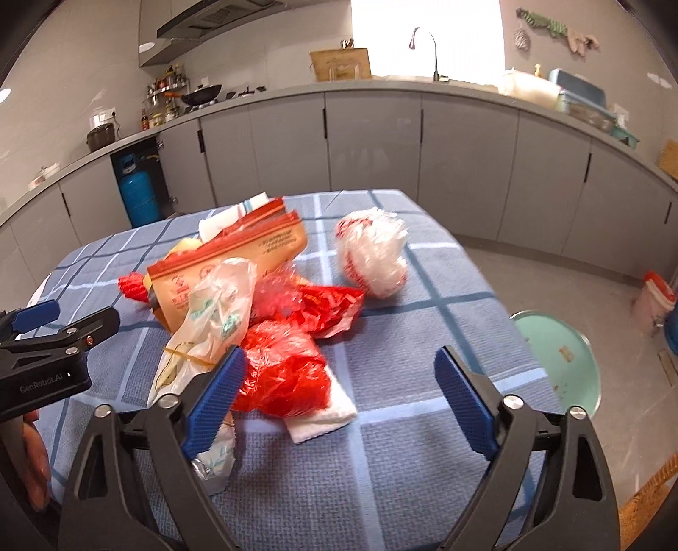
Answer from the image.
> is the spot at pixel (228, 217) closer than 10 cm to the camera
No
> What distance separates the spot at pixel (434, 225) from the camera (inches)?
15.0 in
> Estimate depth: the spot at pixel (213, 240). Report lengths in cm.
21.4 cm
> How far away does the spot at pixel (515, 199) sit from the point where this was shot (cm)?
95.4 cm
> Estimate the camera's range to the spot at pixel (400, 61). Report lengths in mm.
1121 mm
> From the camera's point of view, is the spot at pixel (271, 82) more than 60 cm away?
Yes
